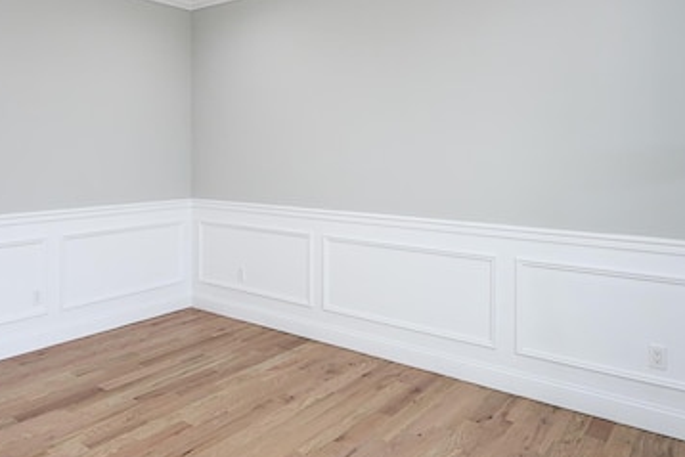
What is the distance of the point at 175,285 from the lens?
496 cm

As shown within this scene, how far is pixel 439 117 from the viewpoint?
3.75 meters

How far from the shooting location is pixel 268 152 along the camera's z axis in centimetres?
454

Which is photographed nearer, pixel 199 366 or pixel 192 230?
pixel 199 366

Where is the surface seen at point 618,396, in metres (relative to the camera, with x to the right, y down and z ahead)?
(1.39, 0.84, 3.41)

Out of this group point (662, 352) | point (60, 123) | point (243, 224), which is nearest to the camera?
point (662, 352)

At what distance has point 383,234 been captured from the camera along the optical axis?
4.08 m

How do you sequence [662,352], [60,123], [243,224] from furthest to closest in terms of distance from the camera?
1. [243,224]
2. [60,123]
3. [662,352]

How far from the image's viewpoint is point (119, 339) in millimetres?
4196

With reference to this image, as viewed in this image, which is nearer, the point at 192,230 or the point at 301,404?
the point at 301,404

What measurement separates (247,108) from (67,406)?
2569 mm

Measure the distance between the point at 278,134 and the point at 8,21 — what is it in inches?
82.3

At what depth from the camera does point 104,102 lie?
420 centimetres

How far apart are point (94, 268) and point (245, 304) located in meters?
1.26

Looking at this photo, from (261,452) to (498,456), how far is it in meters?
1.09

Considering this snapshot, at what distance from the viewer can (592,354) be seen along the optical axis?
347 centimetres

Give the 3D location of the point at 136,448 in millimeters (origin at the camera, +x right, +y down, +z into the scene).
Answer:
(-982, 1032, 2760)

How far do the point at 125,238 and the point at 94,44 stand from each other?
1534 millimetres

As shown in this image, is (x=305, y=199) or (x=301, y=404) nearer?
(x=301, y=404)

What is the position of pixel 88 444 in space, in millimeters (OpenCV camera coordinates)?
(-1218, 1028, 2751)

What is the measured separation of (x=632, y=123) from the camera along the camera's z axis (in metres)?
3.22

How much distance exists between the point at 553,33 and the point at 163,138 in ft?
9.92

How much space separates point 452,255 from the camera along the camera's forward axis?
3.82 meters
